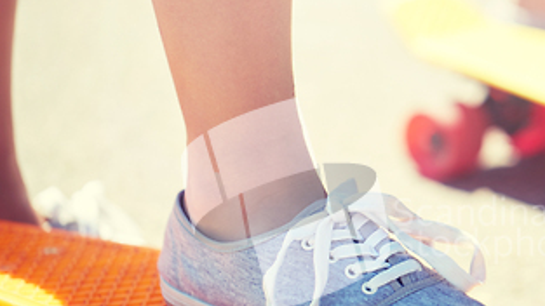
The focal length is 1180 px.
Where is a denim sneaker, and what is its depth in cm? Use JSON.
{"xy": [350, 299], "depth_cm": 70.2}
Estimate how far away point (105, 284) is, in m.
0.821
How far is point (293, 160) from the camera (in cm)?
74.1
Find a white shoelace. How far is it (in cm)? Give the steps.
Location: (370, 252)
Opposite edges: (263, 275), (470, 237)
Span in pixels = √((470 − 263)² + (275 − 237)²) = 210 px
Physical span ≈ 13.0 cm
Distance = focal length × physical span ÷ span in pixels = 1180 × 13.0 ÷ 210 = 73.0 cm
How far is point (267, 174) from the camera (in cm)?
73.3
